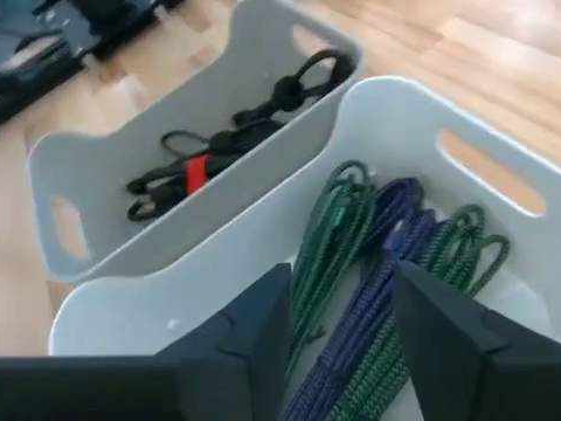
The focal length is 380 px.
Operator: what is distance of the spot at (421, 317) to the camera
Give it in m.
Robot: 0.082m
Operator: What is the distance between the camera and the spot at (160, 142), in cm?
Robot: 29.9cm
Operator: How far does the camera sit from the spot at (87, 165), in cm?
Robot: 28.0cm
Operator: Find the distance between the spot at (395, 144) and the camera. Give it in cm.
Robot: 19.6cm
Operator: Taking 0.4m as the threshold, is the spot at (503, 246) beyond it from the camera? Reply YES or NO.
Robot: NO
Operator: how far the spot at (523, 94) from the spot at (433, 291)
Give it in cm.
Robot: 22.3cm
